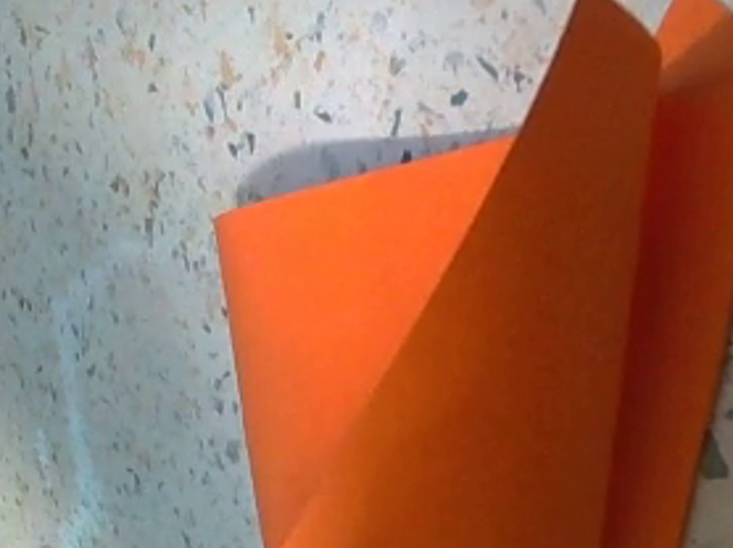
distance from the paper at pixel (497, 430) to the surface at (251, 204): 6.9 cm
farther from camera (the surface at (251, 204) vs the paper at pixel (497, 430)): The surface at (251, 204)
range to the surface at (378, 538): 8.0 cm
distance camera to the surface at (151, 335): 16.6 cm
